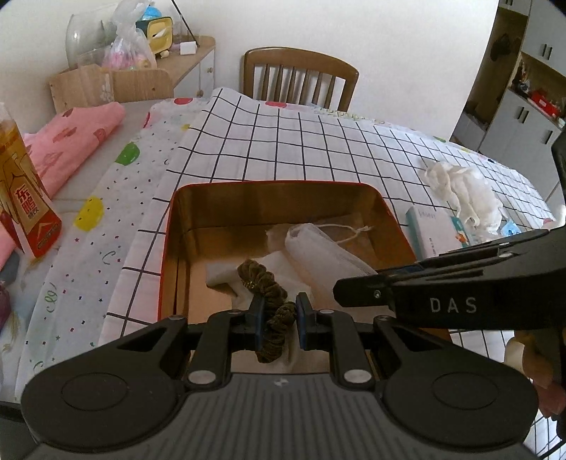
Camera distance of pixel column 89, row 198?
26.0 cm
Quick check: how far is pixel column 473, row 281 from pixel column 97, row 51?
71.2 cm
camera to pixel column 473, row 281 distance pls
6.9 cm
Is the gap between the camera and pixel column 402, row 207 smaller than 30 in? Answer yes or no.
Yes
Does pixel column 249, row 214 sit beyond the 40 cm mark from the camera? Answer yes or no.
No
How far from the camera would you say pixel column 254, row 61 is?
86.9 cm
